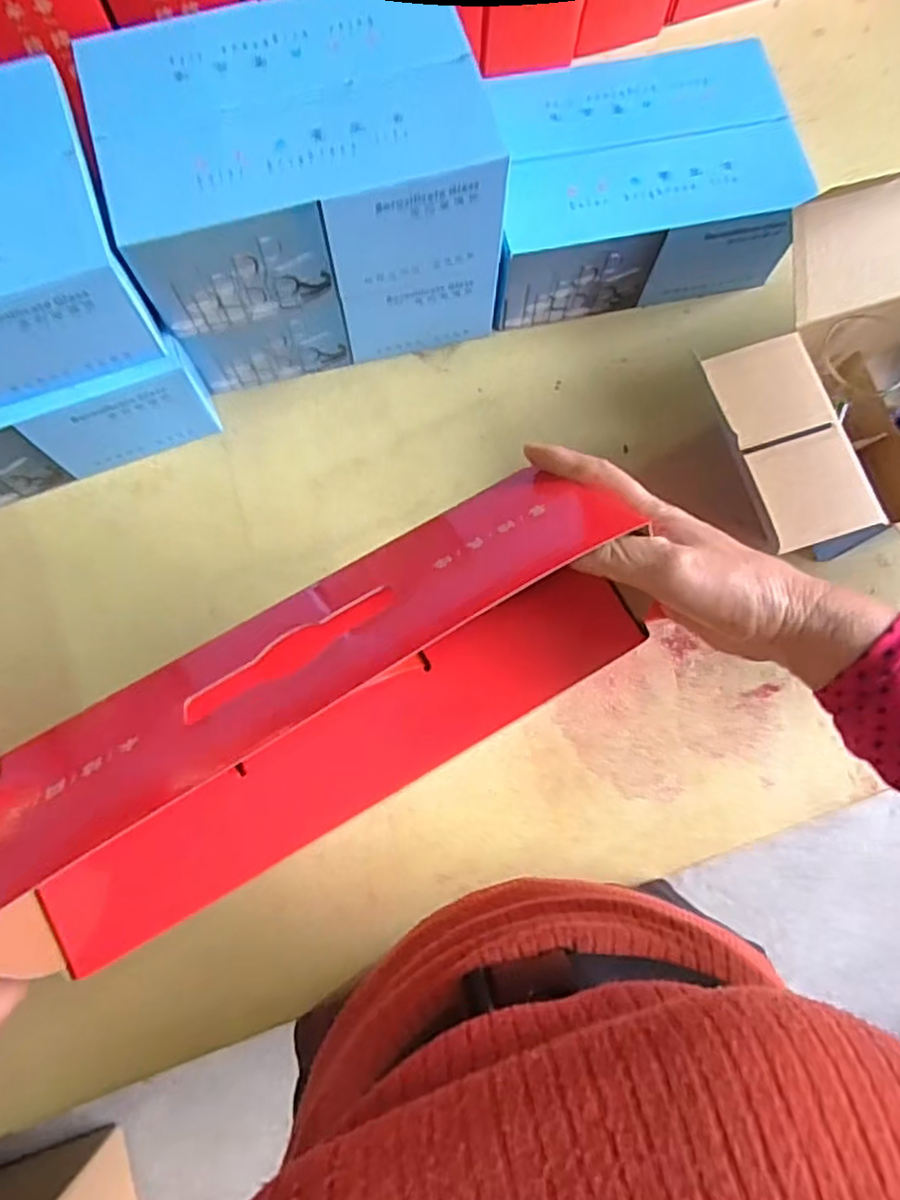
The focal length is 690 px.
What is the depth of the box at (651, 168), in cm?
69.6
